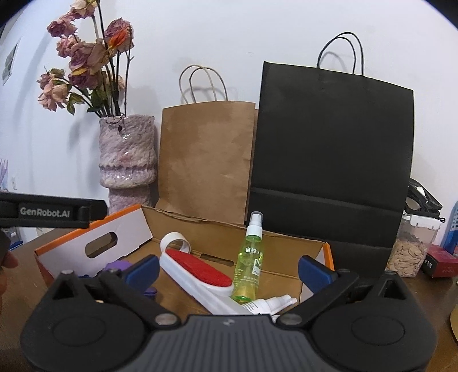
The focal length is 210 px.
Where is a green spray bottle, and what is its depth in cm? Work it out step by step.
Position in the image: (250, 260)
Endpoints: (238, 256), (262, 260)
Size in the image = sqrt((262 - 238)^2 + (260 - 256)^2) = 24 px
Actual size: about 3.2 cm
Depth = focal length * actual size / size in the image = 210 * 3.2 / 24 = 28.0 cm
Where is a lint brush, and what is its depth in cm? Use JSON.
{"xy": [197, 273], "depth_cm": 22.9}
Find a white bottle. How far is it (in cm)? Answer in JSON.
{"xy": [269, 305], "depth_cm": 20.4}
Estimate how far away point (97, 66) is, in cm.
26.2
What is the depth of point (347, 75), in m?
0.238
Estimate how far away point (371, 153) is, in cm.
25.3
